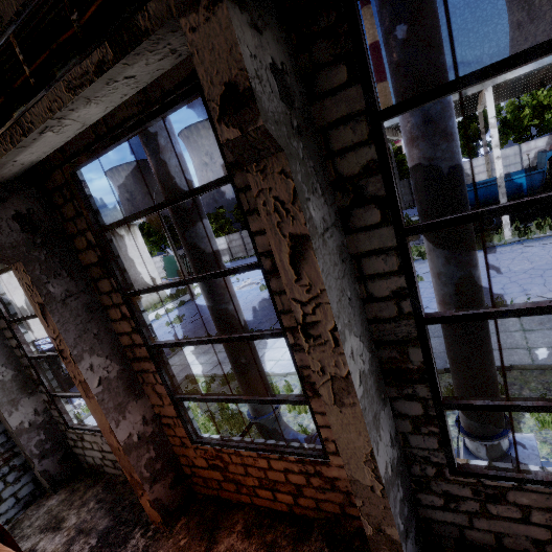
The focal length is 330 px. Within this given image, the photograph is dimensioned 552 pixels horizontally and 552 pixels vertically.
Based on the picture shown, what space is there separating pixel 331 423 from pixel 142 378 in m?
4.19

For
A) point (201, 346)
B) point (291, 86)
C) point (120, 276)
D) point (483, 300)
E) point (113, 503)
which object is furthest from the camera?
point (201, 346)

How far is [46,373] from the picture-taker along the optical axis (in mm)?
8565

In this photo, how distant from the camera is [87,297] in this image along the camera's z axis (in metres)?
5.84

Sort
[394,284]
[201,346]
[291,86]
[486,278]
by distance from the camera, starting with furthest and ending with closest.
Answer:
[201,346] > [486,278] > [394,284] > [291,86]

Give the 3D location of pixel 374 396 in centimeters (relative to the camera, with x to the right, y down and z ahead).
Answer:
(108, 132, 350)

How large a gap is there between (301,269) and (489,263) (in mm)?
15703

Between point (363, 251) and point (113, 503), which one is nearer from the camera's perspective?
point (363, 251)

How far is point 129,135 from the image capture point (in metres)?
4.51

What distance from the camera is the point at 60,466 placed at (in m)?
8.72

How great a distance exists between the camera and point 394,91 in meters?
3.87

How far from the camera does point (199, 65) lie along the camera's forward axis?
8.44ft

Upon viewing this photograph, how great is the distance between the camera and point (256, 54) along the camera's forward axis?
2.56m

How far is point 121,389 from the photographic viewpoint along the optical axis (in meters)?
6.00

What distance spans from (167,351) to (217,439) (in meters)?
13.2

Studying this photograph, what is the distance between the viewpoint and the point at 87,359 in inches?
222

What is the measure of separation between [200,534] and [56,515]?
13.8ft

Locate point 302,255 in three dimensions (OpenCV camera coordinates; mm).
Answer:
(239, -170, 2902)

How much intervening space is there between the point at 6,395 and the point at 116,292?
516 cm

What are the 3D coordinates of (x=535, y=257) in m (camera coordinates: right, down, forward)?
(11.44, -0.79, 14.10)

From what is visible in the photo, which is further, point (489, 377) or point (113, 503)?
point (113, 503)

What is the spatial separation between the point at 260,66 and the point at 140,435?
616 centimetres

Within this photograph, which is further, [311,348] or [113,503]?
[113,503]
